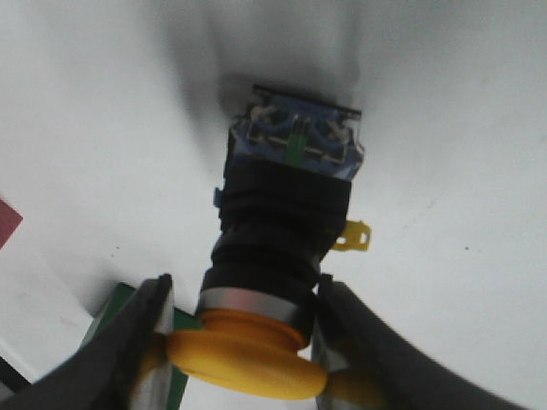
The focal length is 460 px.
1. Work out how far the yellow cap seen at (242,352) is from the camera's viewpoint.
The camera is 9.1 cm from the yellow cap seen at (242,352).
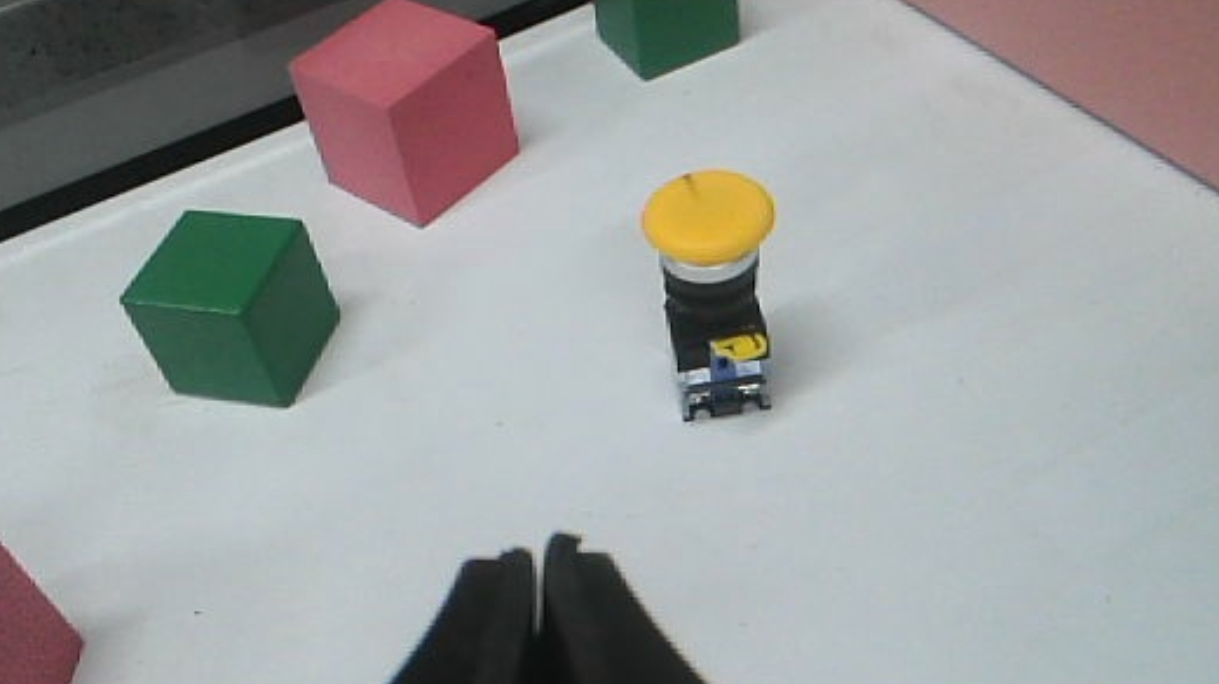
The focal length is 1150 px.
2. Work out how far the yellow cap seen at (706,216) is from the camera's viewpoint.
The camera is 32.8 cm from the yellow cap seen at (706,216).
